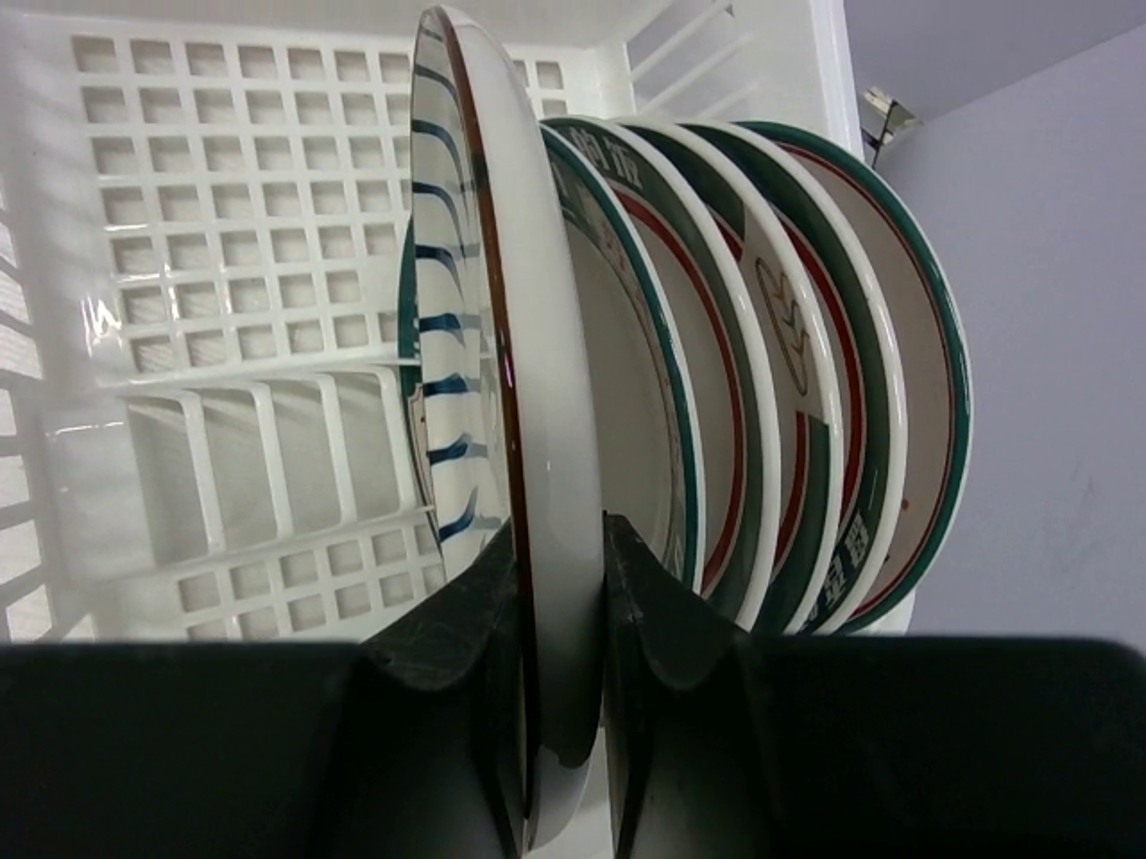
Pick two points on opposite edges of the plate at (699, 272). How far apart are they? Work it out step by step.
Real size ~ 12.6 cm
Edge pixels: (621, 128), (769, 573)
Size in the image = sqrt((769 - 621)**2 + (573 - 128)**2) = 469 px
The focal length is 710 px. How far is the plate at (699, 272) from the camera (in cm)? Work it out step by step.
Depth = focal length * real size / size in the image = 710 * 12.6 / 469 = 19.1 cm
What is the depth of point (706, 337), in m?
0.175
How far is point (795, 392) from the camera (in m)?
0.180
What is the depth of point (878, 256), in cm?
20.0
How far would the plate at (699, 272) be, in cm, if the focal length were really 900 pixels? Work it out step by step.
Depth = focal length * real size / size in the image = 900 * 12.6 / 469 = 24.2 cm
